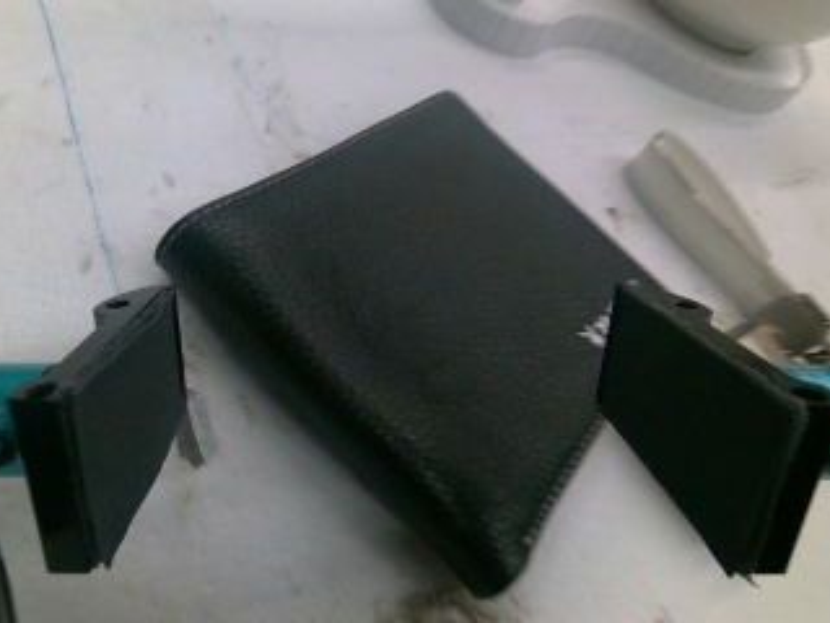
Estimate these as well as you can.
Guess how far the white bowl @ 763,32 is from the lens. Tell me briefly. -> The white bowl @ 763,32 sits about 26.5 cm away.
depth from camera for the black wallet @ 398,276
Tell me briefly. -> 13.6 cm from the camera.
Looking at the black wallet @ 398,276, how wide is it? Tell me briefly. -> It measures about 9.6 cm.
